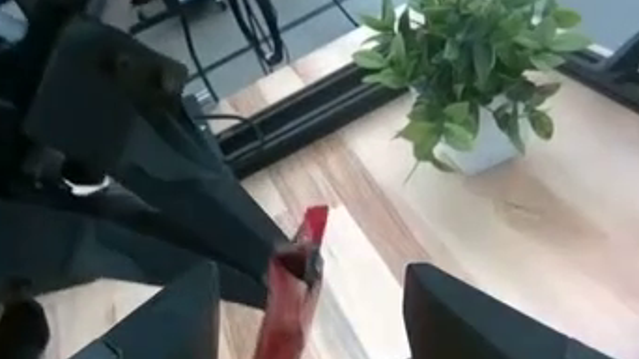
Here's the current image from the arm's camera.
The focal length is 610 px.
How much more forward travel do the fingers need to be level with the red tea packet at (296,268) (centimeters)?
It's 1.0 cm.
